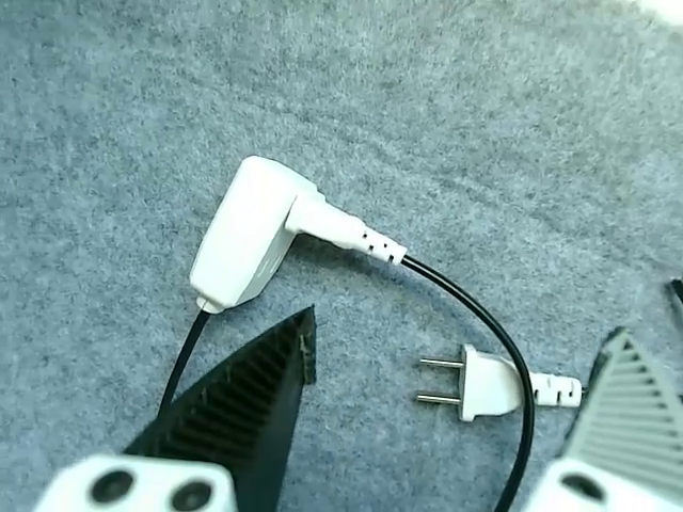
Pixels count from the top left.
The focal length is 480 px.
Input: How far is pixel [317, 286] from me, looking through this camera?
Output: 180 mm
Input: What is the depth value of pixel [153, 358]?
Output: 194 mm
Input: What's the range from the camera to pixel [365, 404]?
Output: 180 mm
Input: Pixel [300, 102] — depth?
Output: 176 mm
Input: Distance of pixel [418, 153] from camera < 410 mm? True or false?
Output: true
Input: Distance from camera to pixel [280, 277]: does it exceed 95 mm? True or false?
Output: true
